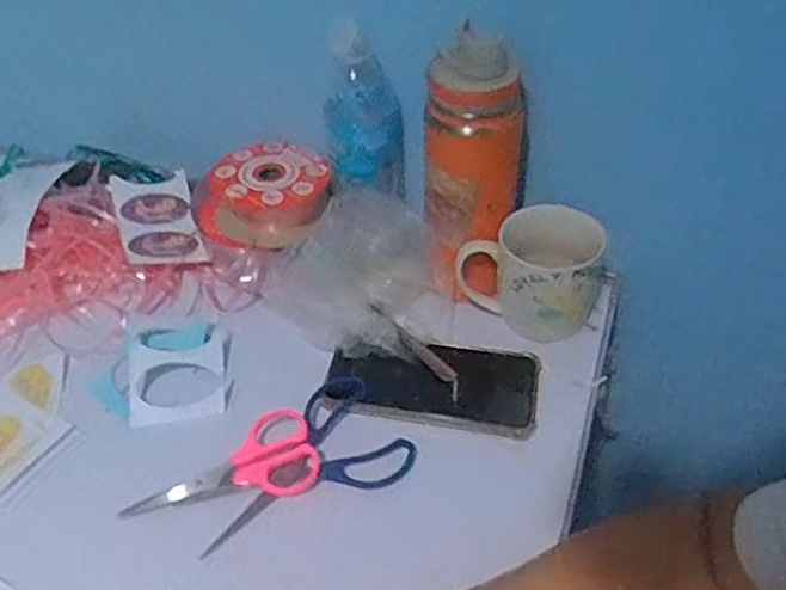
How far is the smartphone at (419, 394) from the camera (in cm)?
59.3
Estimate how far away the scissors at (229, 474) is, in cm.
54.5
